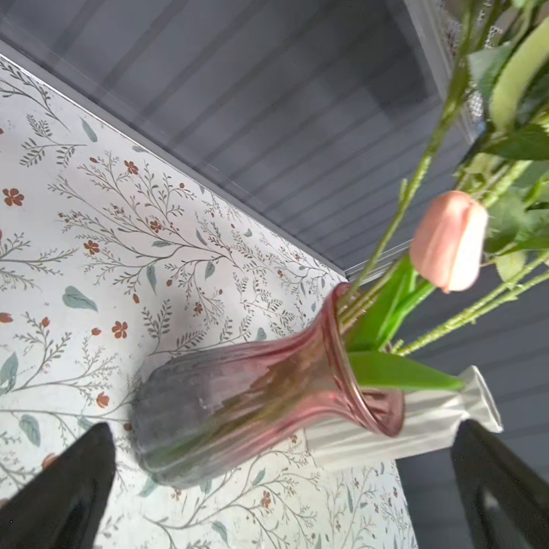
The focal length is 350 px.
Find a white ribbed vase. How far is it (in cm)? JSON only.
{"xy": [343, 444], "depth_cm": 46.3}
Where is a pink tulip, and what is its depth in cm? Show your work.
Location: (447, 244)
Opposite edges: (439, 288), (456, 191)
Span in the image = √((456 - 439)² + (288 - 191)²) = 98 px
Actual span ≈ 4.5 cm
Distance = focal length · actual span / span in the image = 350 · 4.5 / 98 = 16.1 cm
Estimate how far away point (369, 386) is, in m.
0.20
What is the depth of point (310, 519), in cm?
43.7
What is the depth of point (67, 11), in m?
0.37
